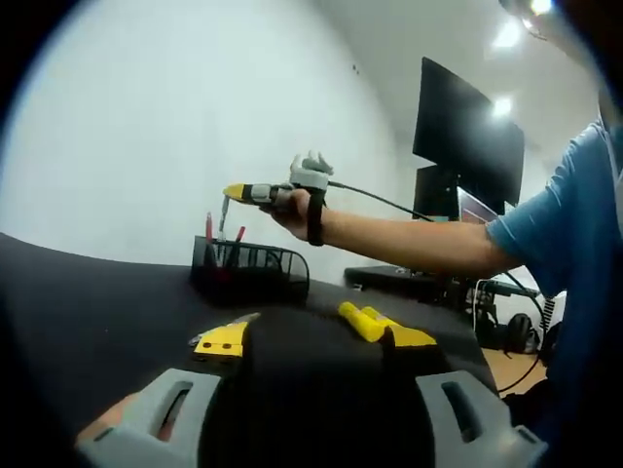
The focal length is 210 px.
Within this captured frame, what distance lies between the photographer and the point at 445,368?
0.059 metres

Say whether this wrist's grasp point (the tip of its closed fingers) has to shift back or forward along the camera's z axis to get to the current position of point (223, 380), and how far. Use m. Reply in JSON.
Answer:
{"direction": "back", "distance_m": 0.068}

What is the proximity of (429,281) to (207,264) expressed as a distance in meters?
1.135

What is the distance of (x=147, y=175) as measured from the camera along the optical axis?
375mm

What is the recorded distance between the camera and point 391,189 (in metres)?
1.936

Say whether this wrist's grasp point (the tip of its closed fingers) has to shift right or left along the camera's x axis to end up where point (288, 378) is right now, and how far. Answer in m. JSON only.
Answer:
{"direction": "left", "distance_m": 0.021}

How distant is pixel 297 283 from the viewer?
0.466 metres

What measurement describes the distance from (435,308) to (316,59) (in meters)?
1.296

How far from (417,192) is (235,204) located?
104.5 centimetres

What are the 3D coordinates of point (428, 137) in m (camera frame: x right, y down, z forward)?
(0.320, -0.270, 0.473)

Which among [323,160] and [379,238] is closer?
[379,238]

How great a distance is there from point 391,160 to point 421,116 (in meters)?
1.572

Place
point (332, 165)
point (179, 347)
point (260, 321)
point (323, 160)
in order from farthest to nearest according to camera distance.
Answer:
point (332, 165) → point (323, 160) → point (260, 321) → point (179, 347)

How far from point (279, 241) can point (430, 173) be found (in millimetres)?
978

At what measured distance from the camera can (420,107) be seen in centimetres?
46.1

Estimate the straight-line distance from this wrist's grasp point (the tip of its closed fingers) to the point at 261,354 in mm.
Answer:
108

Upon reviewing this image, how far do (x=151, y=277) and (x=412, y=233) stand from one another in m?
0.480

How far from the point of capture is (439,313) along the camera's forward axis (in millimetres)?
411

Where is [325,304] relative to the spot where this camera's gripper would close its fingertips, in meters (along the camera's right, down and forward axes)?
(0.024, 0.099, 0.292)

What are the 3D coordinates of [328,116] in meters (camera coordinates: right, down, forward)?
(0.071, -0.642, 1.000)

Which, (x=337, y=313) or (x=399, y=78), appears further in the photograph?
(x=399, y=78)

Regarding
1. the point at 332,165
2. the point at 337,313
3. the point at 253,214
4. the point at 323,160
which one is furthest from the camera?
the point at 332,165

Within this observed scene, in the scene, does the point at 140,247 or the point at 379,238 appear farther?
the point at 140,247

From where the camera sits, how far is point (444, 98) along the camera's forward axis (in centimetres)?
44.5

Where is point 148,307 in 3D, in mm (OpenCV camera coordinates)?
(-223, 99, 193)

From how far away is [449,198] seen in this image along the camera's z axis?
2.971ft

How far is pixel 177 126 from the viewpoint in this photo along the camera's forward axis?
0.416m
